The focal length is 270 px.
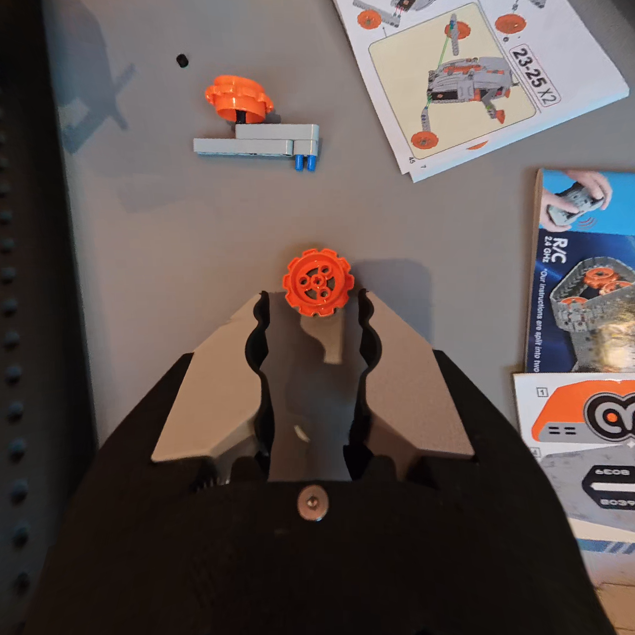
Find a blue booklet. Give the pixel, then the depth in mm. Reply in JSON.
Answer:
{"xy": [584, 268], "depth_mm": 135}

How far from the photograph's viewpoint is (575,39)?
0.156 meters

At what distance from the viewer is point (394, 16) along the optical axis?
0.172 meters

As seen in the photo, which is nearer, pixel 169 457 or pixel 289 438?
pixel 169 457

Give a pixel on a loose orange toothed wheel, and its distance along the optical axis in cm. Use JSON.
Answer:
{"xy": [317, 282], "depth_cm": 15.4}

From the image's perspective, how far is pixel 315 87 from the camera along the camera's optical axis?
18.1 cm

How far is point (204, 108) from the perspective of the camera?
0.632ft

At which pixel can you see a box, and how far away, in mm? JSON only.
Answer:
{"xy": [591, 464], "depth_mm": 123}

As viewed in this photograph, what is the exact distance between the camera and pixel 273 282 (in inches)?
6.50

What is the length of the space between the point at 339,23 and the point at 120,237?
214mm

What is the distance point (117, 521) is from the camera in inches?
2.02

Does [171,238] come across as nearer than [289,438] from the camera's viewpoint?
No

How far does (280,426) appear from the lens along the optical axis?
151 millimetres

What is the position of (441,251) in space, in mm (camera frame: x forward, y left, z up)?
(152, -70, 38)

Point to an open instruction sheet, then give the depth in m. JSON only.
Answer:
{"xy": [481, 79], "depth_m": 0.161}

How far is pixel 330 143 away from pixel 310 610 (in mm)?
206

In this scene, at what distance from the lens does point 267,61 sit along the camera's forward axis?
19.0 cm

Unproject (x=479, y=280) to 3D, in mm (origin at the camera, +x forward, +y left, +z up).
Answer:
(146, -89, 20)

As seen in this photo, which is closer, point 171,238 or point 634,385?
point 634,385

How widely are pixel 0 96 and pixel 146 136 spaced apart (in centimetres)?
11.2

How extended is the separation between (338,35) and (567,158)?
0.549ft
